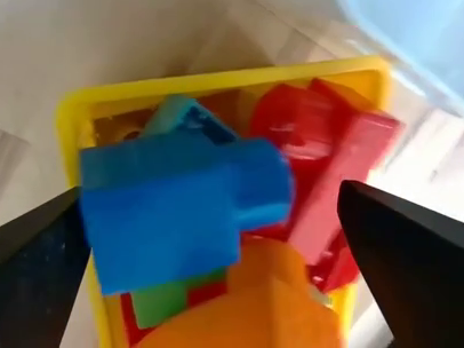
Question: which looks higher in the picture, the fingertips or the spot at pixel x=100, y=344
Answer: In the picture, the fingertips appear higher than the spot at pixel x=100, y=344.

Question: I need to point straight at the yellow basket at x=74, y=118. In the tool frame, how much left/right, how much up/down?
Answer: Go 43 millimeters to the left and 24 millimeters up.

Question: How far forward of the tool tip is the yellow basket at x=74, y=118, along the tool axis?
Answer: Something like 5 millimeters.

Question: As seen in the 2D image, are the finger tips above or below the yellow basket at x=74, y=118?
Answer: The finger tips appear below the yellow basket at x=74, y=118 in the 2D image.

